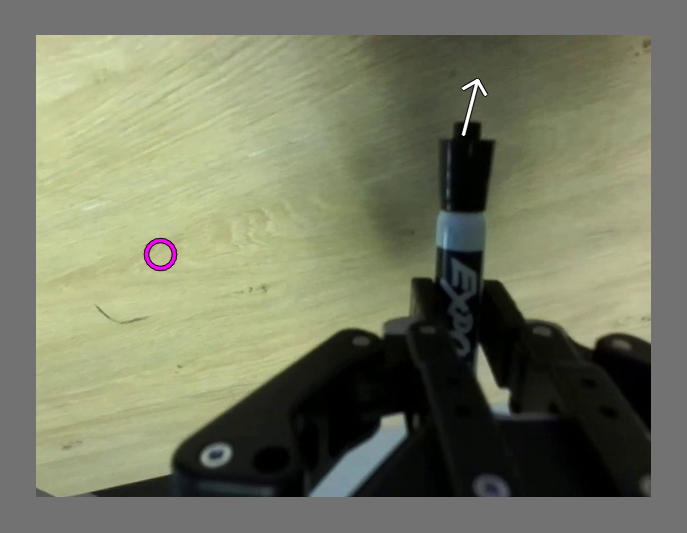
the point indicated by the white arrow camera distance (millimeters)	266
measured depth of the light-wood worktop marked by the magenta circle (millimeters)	350
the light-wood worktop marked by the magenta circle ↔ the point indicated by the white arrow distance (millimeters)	247
